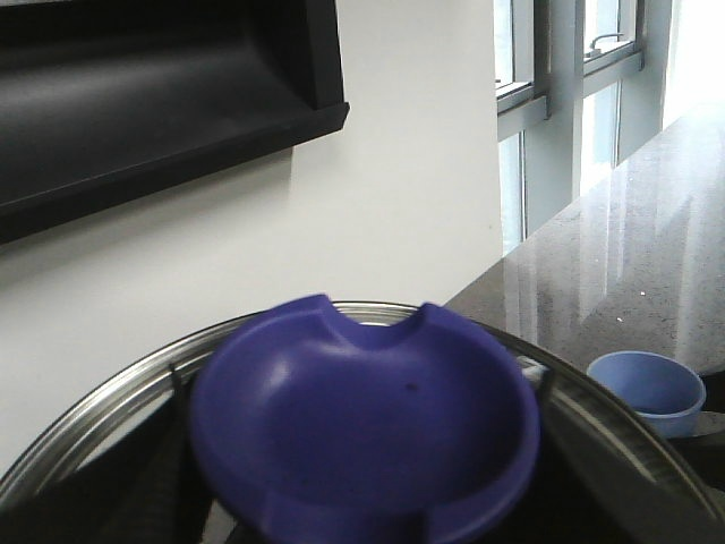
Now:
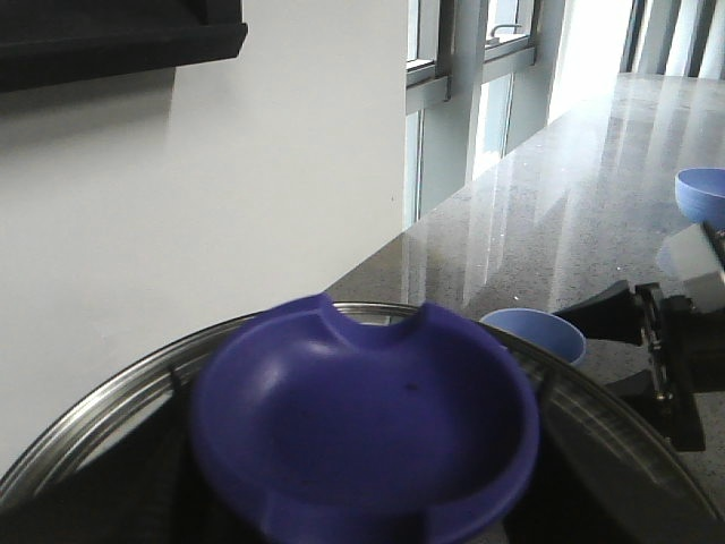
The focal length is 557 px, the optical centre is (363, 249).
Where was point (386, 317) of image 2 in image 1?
hidden
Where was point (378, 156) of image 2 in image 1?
[474, 189]
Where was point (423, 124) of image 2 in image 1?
[524, 144]
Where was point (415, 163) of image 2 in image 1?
[518, 183]
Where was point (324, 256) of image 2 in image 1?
[427, 286]
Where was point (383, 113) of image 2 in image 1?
[476, 150]
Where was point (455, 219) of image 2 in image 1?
[557, 242]
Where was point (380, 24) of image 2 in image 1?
[467, 71]
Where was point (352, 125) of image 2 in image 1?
[447, 164]
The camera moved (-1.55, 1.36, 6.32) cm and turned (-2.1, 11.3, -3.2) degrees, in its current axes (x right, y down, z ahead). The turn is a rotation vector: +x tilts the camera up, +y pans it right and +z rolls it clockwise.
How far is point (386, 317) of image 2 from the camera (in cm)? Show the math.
In image 1: hidden, so can't triangulate
Depth by eye ≈ 19.5 cm
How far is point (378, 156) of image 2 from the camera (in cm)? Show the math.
In image 1: (474, 189)
Lens distortion: small
Without the rotation = (474, 189) rotated by (2.1, -11.3, 3.2) degrees = (367, 173)
Disparity in y = 173 - 156 = 17 px
Pixels from centre = 173 - 249 = -76 px
Depth = (focal length * move down - pixels from centre * move ahead) / disparity = (557 * 1.36 - (-76) * 6.32) / 17 = (757.52 - (-480.32)) / 17 = 1237.84 / 17 = 72.8 cm
